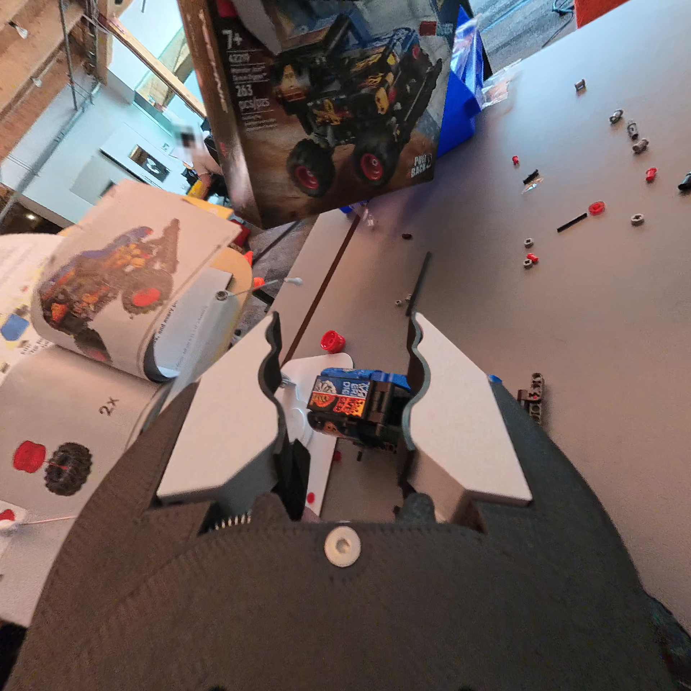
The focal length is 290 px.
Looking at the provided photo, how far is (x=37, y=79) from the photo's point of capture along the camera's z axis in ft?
14.16

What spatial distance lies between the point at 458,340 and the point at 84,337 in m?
0.33

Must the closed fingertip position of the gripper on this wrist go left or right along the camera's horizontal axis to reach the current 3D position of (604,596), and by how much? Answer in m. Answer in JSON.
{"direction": "right", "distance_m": 0.042}

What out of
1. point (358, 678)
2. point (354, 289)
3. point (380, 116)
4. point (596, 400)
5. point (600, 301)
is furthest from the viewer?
point (354, 289)

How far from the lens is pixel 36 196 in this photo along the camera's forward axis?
16.270 feet

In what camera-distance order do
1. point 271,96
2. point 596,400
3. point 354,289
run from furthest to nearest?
point 354,289 > point 271,96 > point 596,400

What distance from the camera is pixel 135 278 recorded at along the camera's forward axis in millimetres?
227

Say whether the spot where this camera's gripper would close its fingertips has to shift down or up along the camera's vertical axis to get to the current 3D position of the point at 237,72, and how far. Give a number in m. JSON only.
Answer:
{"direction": "up", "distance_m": 0.201}

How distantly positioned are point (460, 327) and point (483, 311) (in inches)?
1.04

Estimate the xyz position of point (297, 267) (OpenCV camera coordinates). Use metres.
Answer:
(-0.106, -0.173, 0.642)

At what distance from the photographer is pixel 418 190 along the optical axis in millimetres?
462

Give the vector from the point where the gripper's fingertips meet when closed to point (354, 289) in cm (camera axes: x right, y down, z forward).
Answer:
(1.4, -7.3, 30.6)

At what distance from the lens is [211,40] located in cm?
21.7

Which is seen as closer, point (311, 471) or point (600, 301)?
point (600, 301)

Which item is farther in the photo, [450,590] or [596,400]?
[596,400]

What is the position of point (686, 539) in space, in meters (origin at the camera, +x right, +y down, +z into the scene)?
(0.178, 0.102, 0.152)

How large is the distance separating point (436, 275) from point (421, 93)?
0.640 feet

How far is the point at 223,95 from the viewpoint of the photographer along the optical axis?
9.53 inches

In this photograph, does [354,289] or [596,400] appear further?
[354,289]

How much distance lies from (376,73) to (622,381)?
13.37 inches

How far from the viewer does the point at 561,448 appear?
0.665 feet

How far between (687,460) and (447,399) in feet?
0.62

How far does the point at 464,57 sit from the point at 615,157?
0.28 meters

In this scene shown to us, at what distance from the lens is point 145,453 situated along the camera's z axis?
0.226 ft

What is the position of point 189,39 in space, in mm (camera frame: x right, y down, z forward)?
(-131, -256, 243)

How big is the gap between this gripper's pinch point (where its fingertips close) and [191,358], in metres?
0.18

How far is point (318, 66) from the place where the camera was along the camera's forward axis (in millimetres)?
255
